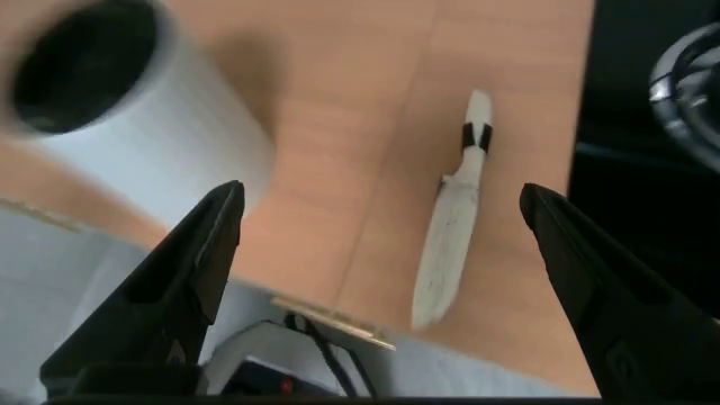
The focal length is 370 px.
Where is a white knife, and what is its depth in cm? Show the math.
Position in the image: (458, 192)
Endpoints: (435, 206), (475, 216)
Apparent size = sqrt((475 - 435)**2 + (216 - 206)**2) = 41 px
Physical size ~ 4.1 cm
Depth = focal length * physical size / apparent size = 370 * 4.1 / 41 = 37.0 cm
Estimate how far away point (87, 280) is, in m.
1.343
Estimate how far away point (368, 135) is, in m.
0.437
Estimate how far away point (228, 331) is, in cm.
120.4
